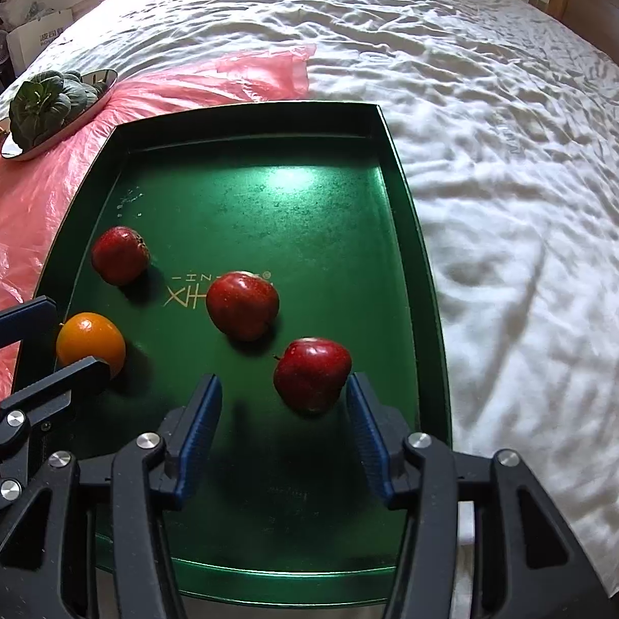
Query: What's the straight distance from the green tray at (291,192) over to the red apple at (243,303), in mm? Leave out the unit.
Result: 99
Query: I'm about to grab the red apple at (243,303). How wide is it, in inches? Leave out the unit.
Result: 1.3
